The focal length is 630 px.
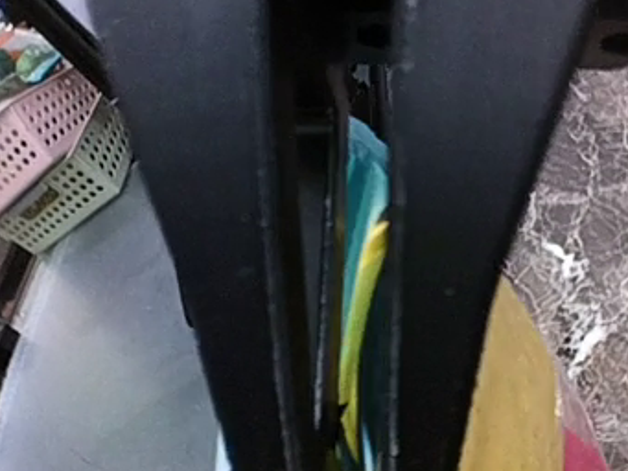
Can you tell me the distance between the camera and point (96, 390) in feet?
1.556

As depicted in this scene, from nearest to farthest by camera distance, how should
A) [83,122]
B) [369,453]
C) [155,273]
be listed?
[369,453] → [155,273] → [83,122]

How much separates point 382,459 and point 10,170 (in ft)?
2.309

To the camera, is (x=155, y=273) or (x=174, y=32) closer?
(x=174, y=32)

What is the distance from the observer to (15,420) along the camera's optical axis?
1.818 feet

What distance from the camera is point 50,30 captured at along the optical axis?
64.0 cm

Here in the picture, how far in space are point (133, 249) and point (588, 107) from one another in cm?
43.4

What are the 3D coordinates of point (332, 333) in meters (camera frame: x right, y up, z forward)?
(0.002, -0.012, 0.075)

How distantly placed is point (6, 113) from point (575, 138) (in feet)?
1.886

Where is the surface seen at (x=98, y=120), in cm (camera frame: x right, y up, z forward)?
(-25.5, 13.4, 70.8)

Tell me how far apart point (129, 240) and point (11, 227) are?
0.775ft

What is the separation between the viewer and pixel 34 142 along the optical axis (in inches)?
25.33

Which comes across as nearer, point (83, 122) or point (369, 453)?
point (369, 453)

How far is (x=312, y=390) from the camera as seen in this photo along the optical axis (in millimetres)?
62

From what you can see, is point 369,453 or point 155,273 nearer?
point 369,453

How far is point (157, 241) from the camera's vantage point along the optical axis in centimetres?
56.6

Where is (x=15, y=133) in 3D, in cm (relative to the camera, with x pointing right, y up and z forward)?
(-32.9, 11.2, 63.7)

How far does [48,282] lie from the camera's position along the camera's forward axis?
718 mm

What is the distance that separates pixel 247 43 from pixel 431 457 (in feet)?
0.125

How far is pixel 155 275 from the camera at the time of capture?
1.730 ft

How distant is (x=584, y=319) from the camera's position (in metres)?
0.244

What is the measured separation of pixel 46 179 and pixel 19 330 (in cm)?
17.9

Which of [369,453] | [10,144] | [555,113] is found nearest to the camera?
[555,113]
